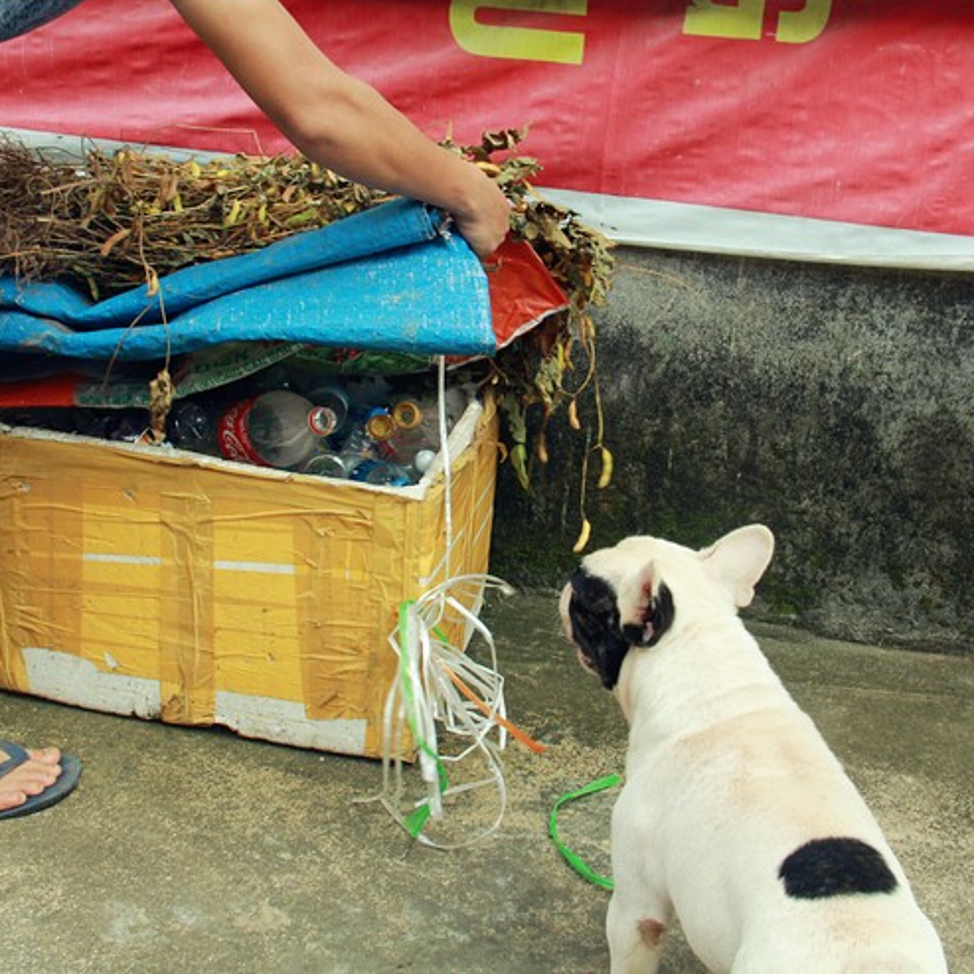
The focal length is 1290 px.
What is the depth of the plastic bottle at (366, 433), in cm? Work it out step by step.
Edges: (339, 453), (389, 408)
Actual span ≈ 14.6 cm
Span in the image = √((389 - 339)² + (453 - 408)²) = 67 px
Depth = focal length · actual span / span in the image = 1290 · 14.6 / 67 = 281.1 cm
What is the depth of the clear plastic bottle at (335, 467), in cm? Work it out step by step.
Edges: (305, 463), (356, 467)
Actual span ≈ 11.0 cm
Span in the image = √((356 - 305)² + (467 - 463)²) = 51 px
Depth = focal length · actual span / span in the image = 1290 · 11.0 / 51 = 278.2 cm
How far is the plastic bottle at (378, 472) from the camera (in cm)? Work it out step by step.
Edges: (351, 470), (416, 481)
Actual span ≈ 14.1 cm
Span in the image = √((416 - 351)² + (481 - 470)²) = 66 px
Depth = focal length · actual span / span in the image = 1290 · 14.1 / 66 = 275.6 cm
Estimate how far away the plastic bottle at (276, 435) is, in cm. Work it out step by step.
Edges: (216, 430), (335, 430)
Actual span ≈ 25.8 cm
Span in the image = 335 - 216 = 119 px
Depth = focal length · actual span / span in the image = 1290 · 25.8 / 119 = 279.7 cm
